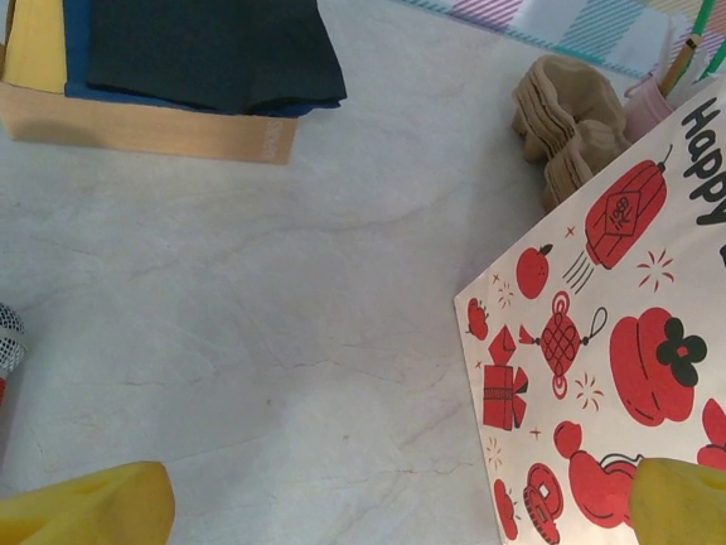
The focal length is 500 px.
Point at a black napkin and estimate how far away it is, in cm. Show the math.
Position in the image: (222, 52)
Edges: (91, 53), (334, 53)
Span in pixels = 334 − 91 = 243 px
Physical span ≈ 18.5 cm
Depth = focal length × physical span ÷ span in pixels = 500 × 18.5 ÷ 243 = 38.1 cm
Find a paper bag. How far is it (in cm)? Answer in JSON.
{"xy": [634, 332], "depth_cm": 24.9}
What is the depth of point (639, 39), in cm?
73.4
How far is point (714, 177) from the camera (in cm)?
21.8
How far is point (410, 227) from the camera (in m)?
0.464
